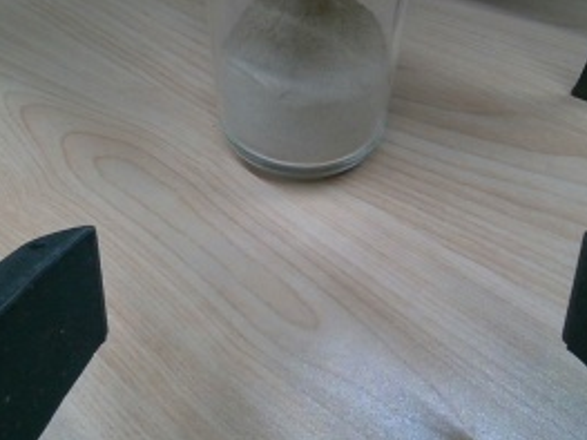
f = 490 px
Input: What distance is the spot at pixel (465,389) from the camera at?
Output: 12.8 centimeters.
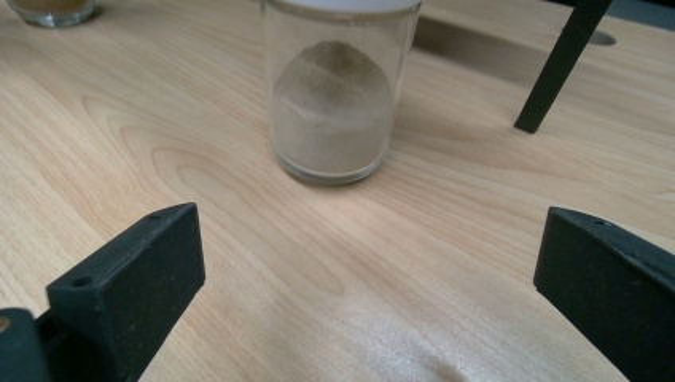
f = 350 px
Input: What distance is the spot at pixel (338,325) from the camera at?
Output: 12.7 centimeters.
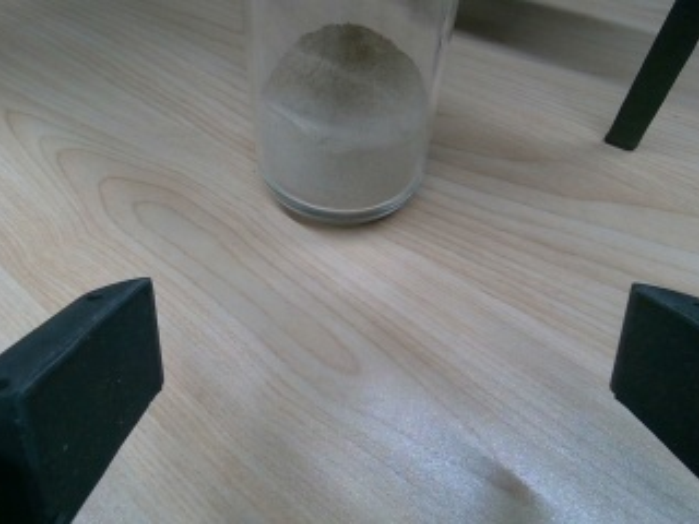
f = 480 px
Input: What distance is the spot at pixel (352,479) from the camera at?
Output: 11.7 centimeters.
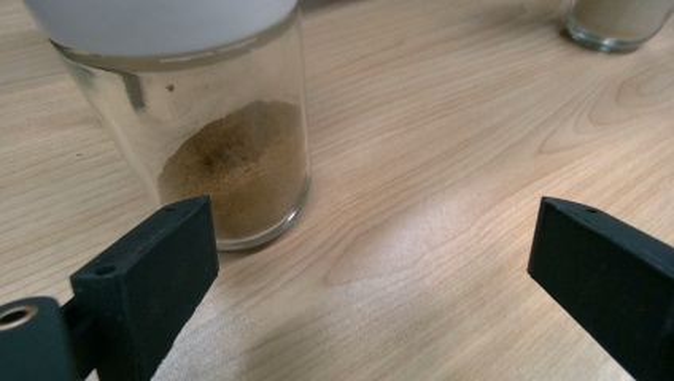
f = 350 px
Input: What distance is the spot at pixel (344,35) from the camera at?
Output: 31.6 centimeters.
